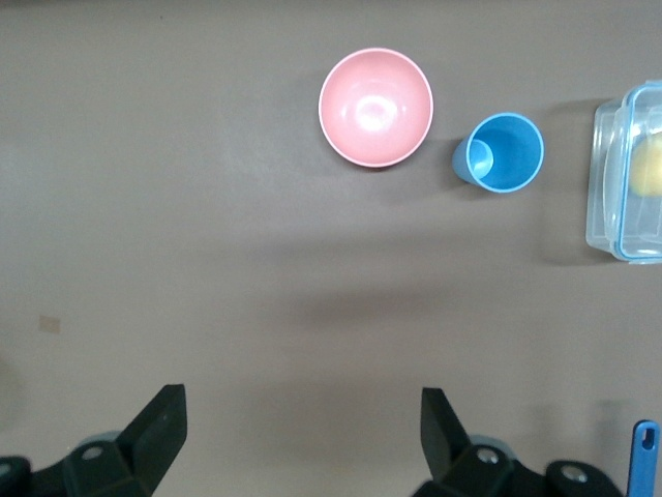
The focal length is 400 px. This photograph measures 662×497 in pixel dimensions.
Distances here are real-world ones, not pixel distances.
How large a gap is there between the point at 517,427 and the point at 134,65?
2.410 feet

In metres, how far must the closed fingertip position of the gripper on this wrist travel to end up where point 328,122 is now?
0.39

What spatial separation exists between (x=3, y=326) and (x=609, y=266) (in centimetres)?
86.4

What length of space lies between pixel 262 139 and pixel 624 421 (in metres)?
0.66

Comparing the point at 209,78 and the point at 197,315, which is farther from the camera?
the point at 197,315

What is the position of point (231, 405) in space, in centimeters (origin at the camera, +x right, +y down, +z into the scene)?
(-15.1, 22.8, 58.6)

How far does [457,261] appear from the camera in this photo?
1.809ft

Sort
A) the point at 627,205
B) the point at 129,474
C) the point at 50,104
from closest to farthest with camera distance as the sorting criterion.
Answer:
the point at 129,474, the point at 627,205, the point at 50,104

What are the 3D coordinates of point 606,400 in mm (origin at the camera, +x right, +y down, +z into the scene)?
(399, 219, 580)

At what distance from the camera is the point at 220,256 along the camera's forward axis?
0.55 m

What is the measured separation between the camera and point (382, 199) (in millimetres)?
540

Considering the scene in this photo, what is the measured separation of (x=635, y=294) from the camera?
55.6cm

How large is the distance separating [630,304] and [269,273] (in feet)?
1.67

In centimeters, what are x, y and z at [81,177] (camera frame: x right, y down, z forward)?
(-34.3, -9.9, 53.9)

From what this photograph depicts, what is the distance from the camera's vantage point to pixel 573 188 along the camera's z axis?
53.6 centimetres

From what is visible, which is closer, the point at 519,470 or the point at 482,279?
the point at 519,470

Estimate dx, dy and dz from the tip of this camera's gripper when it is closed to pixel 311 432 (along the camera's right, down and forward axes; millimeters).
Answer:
(-22, 211, 428)

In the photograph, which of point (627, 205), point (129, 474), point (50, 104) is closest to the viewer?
point (129, 474)

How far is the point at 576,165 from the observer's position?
1.741ft

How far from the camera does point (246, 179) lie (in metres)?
0.54

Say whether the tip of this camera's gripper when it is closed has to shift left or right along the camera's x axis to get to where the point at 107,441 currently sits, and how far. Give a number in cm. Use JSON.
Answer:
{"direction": "left", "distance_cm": 5.2}

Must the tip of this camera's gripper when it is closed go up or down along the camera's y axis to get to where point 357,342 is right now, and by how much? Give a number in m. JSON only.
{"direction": "down", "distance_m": 0.071}

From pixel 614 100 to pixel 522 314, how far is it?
0.30 metres

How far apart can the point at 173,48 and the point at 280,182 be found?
0.22 m

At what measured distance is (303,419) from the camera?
0.59 m

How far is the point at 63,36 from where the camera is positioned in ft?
1.68
